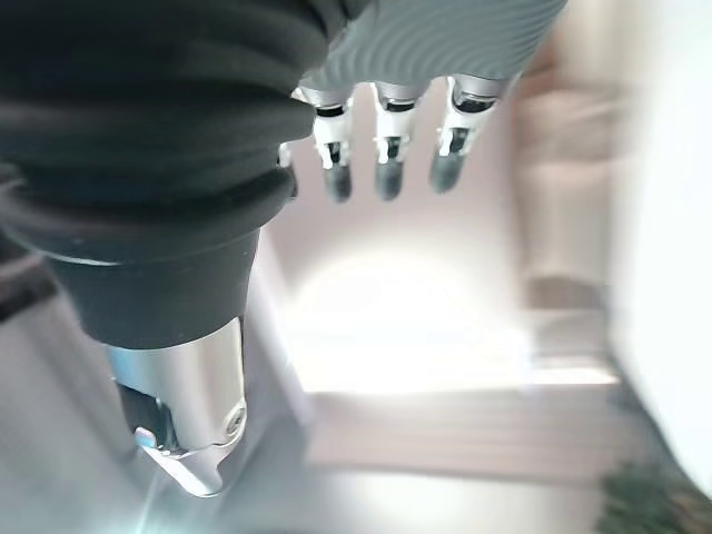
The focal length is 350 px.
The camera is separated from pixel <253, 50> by 4.5 centimeters.
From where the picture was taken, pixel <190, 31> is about 3.7 centimeters away.
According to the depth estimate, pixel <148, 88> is 4.1 centimeters from the camera.
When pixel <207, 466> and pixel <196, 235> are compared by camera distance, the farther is pixel <207, 466>.
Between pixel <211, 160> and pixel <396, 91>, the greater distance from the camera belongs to pixel <396, 91>.
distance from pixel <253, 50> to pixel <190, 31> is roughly 1.0 centimeters
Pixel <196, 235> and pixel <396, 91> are 8.7 centimeters apart.
